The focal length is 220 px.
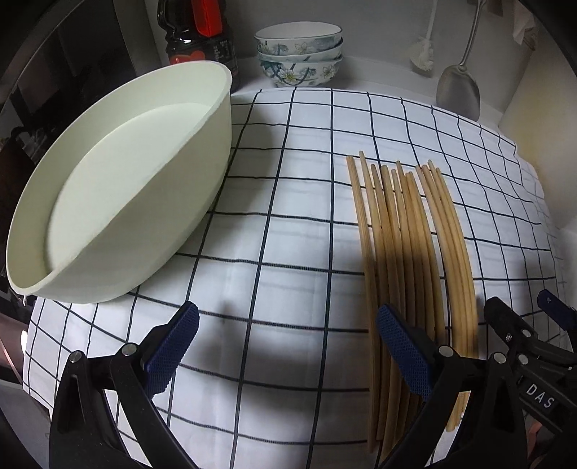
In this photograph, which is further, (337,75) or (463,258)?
(337,75)

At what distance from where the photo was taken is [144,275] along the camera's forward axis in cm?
12.5

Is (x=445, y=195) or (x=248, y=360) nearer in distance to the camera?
(x=248, y=360)

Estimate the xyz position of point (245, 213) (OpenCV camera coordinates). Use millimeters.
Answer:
(-34, -22, 171)

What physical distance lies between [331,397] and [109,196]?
24.9 cm

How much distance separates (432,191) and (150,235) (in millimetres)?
230

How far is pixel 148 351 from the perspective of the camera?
0.06 metres

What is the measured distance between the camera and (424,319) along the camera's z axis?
0.414ft

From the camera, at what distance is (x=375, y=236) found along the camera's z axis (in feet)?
0.52

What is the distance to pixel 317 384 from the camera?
11.3 cm

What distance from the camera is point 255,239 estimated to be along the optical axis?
0.16 meters

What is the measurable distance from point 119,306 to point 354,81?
1.456 feet

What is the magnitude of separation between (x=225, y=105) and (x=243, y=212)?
83mm

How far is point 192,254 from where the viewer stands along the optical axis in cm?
15.5

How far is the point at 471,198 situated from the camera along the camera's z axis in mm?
177

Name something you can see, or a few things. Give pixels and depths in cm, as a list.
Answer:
- chopsticks (408, 253): 14.8 cm

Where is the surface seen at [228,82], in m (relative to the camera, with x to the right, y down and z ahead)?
(-0.043, -0.114, 0.125)

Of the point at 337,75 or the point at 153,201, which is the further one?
the point at 337,75
